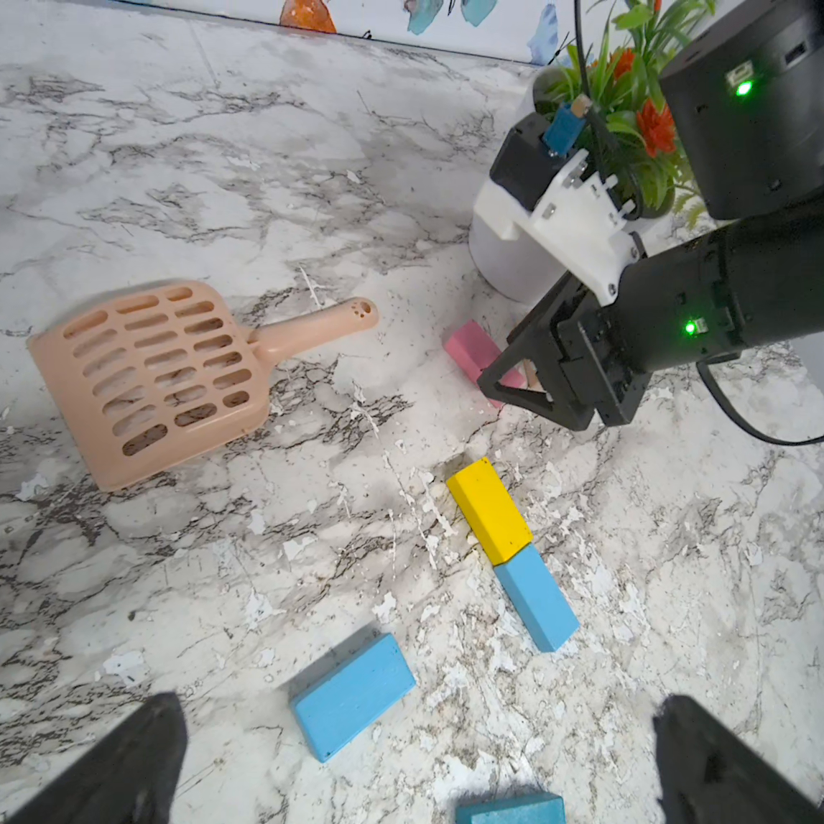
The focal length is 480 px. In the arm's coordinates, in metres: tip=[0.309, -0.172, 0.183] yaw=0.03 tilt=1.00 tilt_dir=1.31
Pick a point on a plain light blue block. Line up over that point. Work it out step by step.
Plain light blue block: at (350, 698)
Spot straight below the gripper: (271, 704)
Gap right in the image: about 0.035 m
Gap up in the image: about 0.003 m
Image right, in the arm's axes = (cos(yaw), sin(yaw)) = (cos(0.03), sin(0.03)) = (1.000, 0.030)
Image up, in the arm's axes = (-sin(yaw), cos(yaw)) = (-0.030, 1.000)
Move = gap right * image right + gap up * image up = 0.035 * (1.000, 0.030) + 0.003 * (-0.030, 1.000) = (0.035, 0.004) m
Goal = tip + move = (0.309, -0.172) + (0.035, 0.004) = (0.344, -0.168) m
Length of the move = sqrt(0.035^2 + 0.004^2) = 0.035 m
Already lined up (within 0.02 m)? 0.035 >= 0.02, so no
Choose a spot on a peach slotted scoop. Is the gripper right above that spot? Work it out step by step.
Peach slotted scoop: at (154, 372)
Spot straight below the gripper: (271, 704)
Gap right in the image: about -0.082 m
Gap up in the image: about 0.141 m
Image right, in the arm's axes = (cos(yaw), sin(yaw)) = (cos(0.03), sin(0.03)) = (1.000, 0.030)
Image up, in the arm's axes = (-sin(yaw), cos(yaw)) = (-0.030, 1.000)
Move = gap right * image right + gap up * image up = -0.082 * (1.000, 0.030) + 0.141 * (-0.030, 1.000) = (-0.086, 0.139) m
Goal = tip + move = (0.309, -0.172) + (-0.086, 0.139) = (0.223, -0.033) m
Length of the move = sqrt((-0.086)^2 + 0.139^2) = 0.163 m
Lined up (within 0.02 m)? 0.163 >= 0.02, so no
